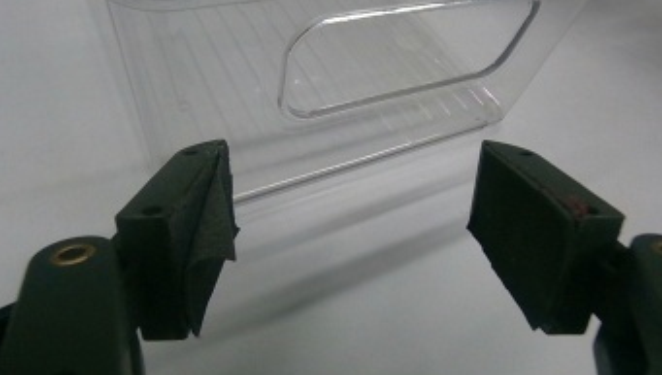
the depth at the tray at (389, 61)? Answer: The tray at (389, 61) appears at a camera distance of 20.9 centimetres.
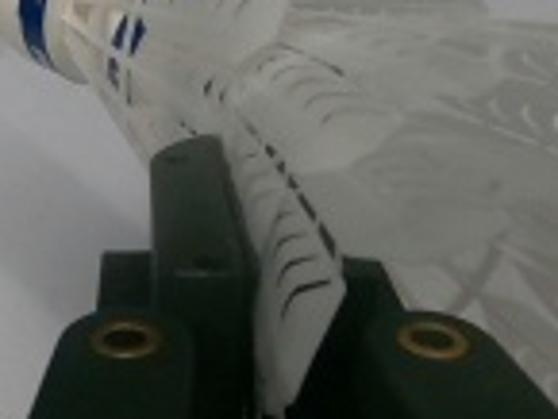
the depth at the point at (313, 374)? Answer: The point at (313, 374) appears at a camera distance of 8.0 centimetres.
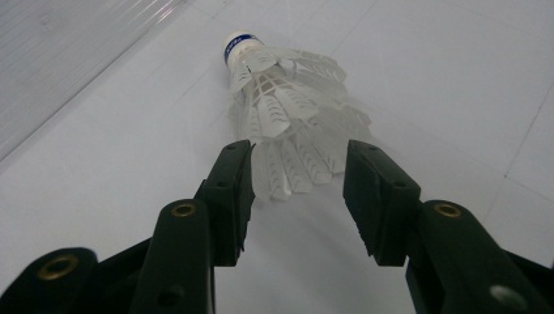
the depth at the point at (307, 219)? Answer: The point at (307, 219) appears at a camera distance of 14.7 centimetres.
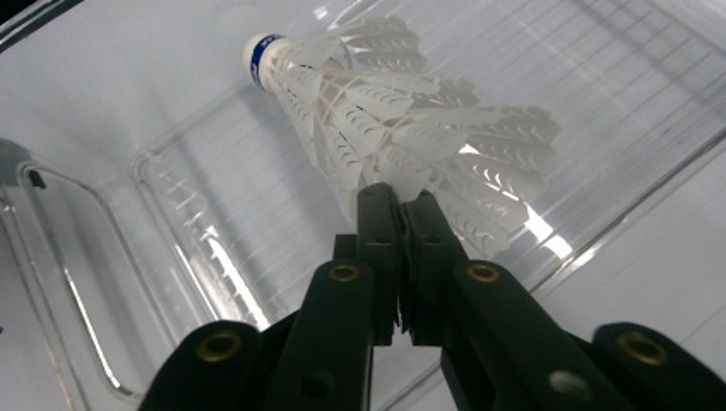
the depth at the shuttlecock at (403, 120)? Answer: The shuttlecock at (403, 120) appears at a camera distance of 11.8 centimetres.
